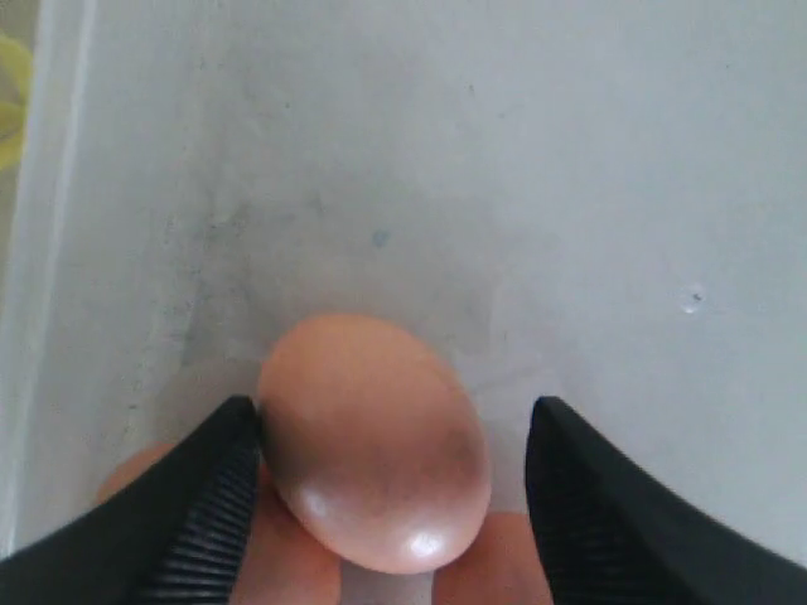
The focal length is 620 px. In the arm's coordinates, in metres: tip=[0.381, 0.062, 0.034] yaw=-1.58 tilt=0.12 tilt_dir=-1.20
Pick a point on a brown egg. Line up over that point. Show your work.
Brown egg: pixel (372, 444)
Going straight down, the gripper lands at: (398, 440)
Error right in the picture ~ -0.006 m
Error up in the picture ~ 0.005 m
Picture right, in the arm's axes = (cos(yaw), sin(yaw)) = (cos(-1.58), sin(-1.58)) = (-0.009, -1.000)
Picture up, in the arm's axes = (-sin(yaw), cos(yaw)) = (1.000, -0.009)
Move = error right * picture right + error up * picture up = -0.006 * (-0.009, -1.000) + 0.005 * (1.000, -0.009) = (0.005, 0.006) m
New position = tip + move = (0.381, 0.062) + (0.005, 0.006) = (0.386, 0.068) m
Distance to move = sqrt(0.005**2 + 0.006**2) = 0.008 m
Lined up before the move (within 0.02 m)? 0.008 < 0.02, so yes
